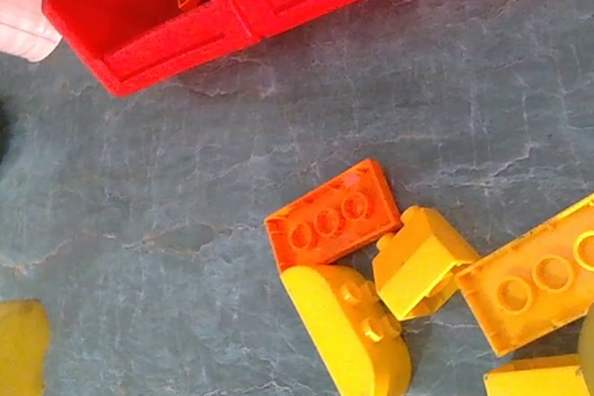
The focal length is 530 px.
Q: With x growing to the right, is centre_x minus the orange brick at column 593, row 253's x less than zero?
A: Yes
Q: After a 180-degree roll of the camera about its lens axis, is the orange brick at column 593, row 253 pictured to the right or left of the curved yellow lego at column 355, row 334?
A: Left
Q: With a dark bar growing down from the image's top, would the orange brick at column 593, row 253 stay uncovered longer than the curved yellow lego at column 355, row 334?
A: No
